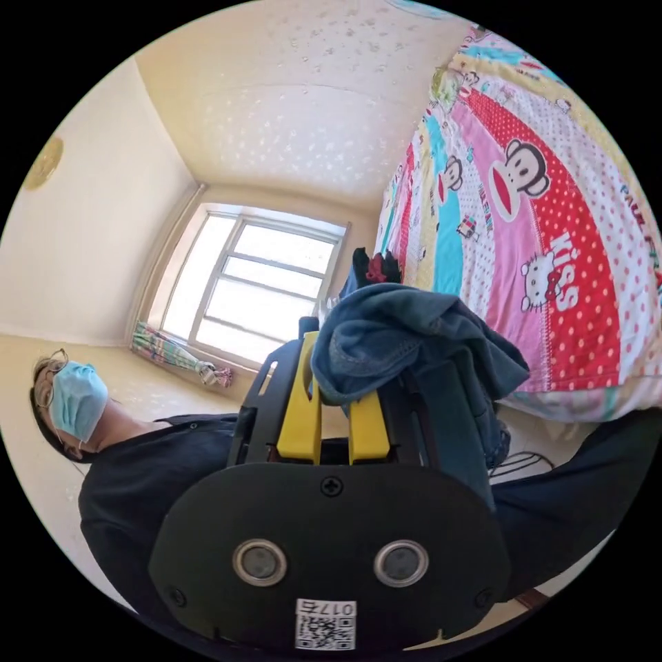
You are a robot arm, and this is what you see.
3D dist the point at column 190, row 316 to the point at column 169, row 234: 1.17 m.
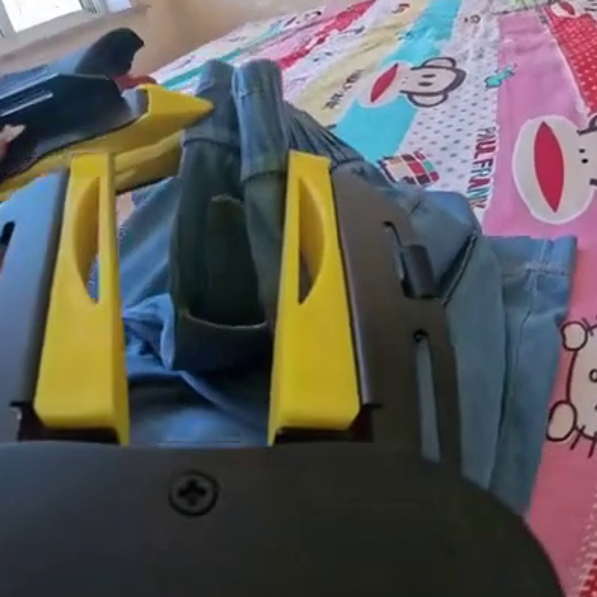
3D dist the point at column 504, row 318 to the point at column 283, row 35: 1.33 m.
